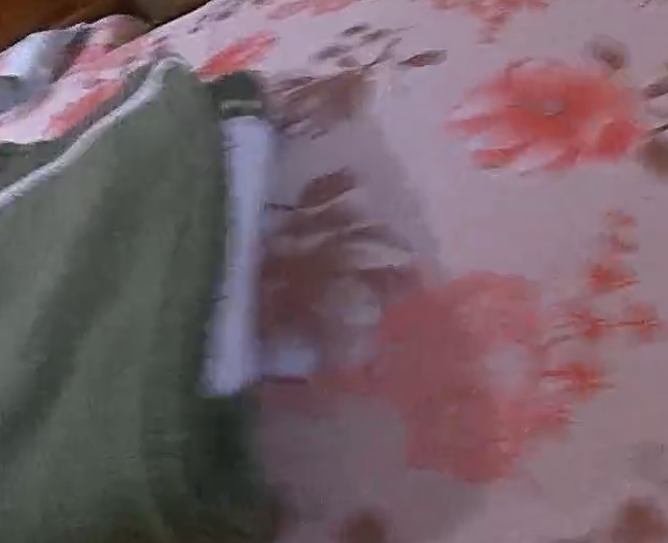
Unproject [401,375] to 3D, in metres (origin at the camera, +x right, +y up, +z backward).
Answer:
(0.017, -0.025, -0.157)

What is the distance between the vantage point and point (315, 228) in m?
0.211

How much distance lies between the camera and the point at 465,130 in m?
0.221

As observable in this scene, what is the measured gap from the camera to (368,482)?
5.47 inches

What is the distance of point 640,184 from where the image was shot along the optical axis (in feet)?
0.577

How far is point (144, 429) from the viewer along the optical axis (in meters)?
0.131

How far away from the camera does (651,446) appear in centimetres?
12.2

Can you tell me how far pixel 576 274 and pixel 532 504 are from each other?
0.213 ft

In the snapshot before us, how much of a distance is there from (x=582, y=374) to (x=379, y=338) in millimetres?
55

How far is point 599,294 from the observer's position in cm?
15.4

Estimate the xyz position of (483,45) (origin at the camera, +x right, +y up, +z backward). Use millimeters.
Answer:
(68, 101, -263)

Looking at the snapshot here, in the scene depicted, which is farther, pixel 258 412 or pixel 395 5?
pixel 395 5

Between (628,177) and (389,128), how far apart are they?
9.4cm

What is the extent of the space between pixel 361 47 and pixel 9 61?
1316 mm

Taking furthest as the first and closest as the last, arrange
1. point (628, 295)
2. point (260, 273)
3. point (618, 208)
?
point (260, 273)
point (618, 208)
point (628, 295)

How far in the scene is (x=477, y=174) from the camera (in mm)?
202

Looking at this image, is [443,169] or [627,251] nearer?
[627,251]

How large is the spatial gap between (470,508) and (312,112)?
0.189m

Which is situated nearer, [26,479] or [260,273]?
[26,479]

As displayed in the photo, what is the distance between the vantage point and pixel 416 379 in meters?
0.155

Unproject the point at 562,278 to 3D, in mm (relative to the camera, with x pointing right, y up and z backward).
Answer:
(61, 1, -161)

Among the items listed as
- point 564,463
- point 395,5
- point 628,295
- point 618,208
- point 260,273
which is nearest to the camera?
point 564,463

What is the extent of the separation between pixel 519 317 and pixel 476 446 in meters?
0.038
